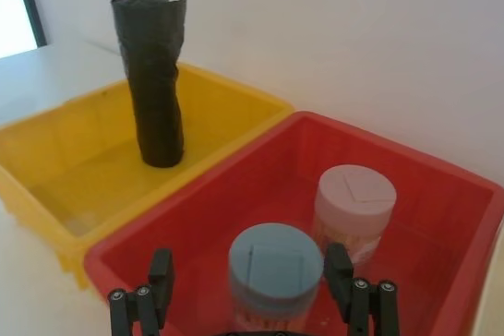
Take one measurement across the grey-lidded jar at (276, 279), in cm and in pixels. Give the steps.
Physical size ≈ 5.3 cm
Edge pixels: (276, 222), (276, 319)
Apparent size = 319 − 222 = 97 px
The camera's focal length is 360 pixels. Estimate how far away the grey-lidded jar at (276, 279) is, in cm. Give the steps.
Depth = focal length × physical size / apparent size = 360 × 5.3 / 97 = 19.7 cm
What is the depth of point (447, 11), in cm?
27.3
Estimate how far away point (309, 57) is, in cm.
36.5
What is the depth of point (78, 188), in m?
0.368
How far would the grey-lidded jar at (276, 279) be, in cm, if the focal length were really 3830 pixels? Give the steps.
Depth = focal length × physical size / apparent size = 3830 × 5.3 / 97 = 209.3 cm
